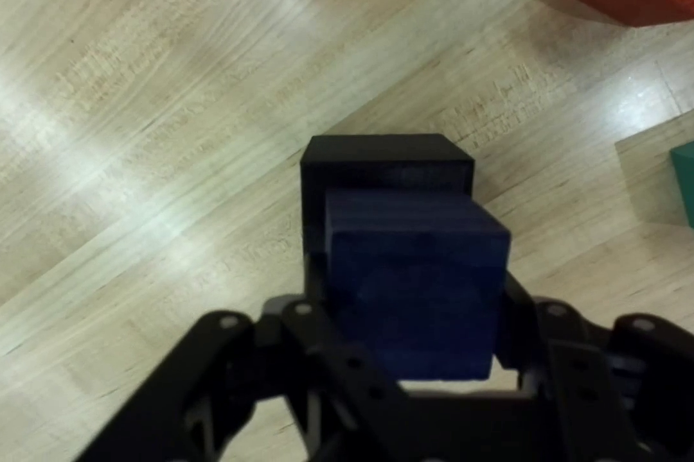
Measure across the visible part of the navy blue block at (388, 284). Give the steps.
Real size: about 5.2 cm
Opposite edges: (327, 283), (503, 287)
Apparent size = sqrt((503 - 327)^2 + (287 - 283)^2) = 176 px
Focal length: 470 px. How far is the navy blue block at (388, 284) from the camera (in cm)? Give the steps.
Depth = focal length * real size / apparent size = 470 * 5.2 / 176 = 13.9 cm
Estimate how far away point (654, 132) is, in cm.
22.7
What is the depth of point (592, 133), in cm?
23.0
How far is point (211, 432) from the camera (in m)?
0.099
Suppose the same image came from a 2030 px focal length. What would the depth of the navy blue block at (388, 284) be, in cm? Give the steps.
Depth = focal length * real size / apparent size = 2030 * 5.2 / 176 = 60.0 cm
